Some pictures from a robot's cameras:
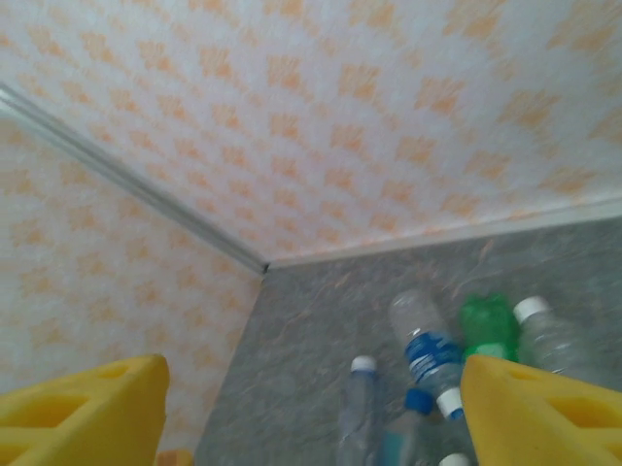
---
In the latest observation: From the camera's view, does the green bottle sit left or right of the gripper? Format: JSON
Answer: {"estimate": "right"}
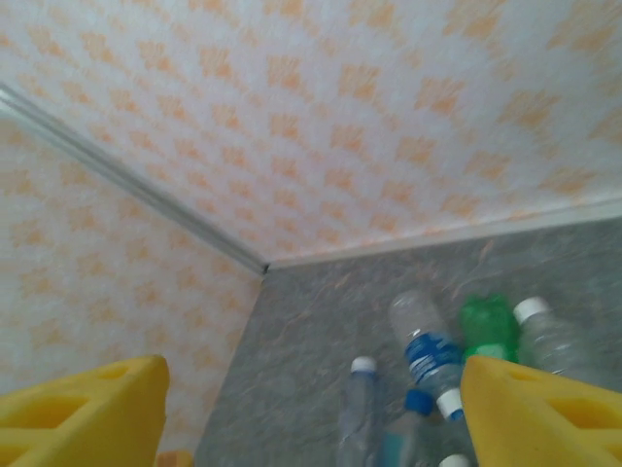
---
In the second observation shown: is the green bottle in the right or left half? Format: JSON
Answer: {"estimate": "right"}
